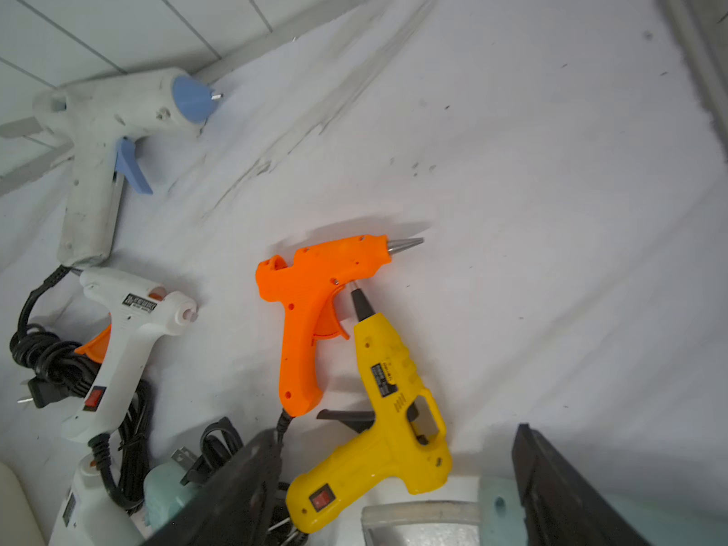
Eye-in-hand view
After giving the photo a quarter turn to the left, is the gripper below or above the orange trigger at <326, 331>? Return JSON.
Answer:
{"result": "above"}
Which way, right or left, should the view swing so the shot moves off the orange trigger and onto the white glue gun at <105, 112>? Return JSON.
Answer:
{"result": "left"}
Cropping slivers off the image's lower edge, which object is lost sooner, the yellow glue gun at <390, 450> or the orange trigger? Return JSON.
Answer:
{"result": "the yellow glue gun"}
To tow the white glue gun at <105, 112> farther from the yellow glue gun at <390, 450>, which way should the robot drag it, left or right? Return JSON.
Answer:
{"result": "left"}
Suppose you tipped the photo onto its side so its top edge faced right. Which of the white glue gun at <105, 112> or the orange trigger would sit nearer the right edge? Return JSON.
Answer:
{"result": "the white glue gun"}
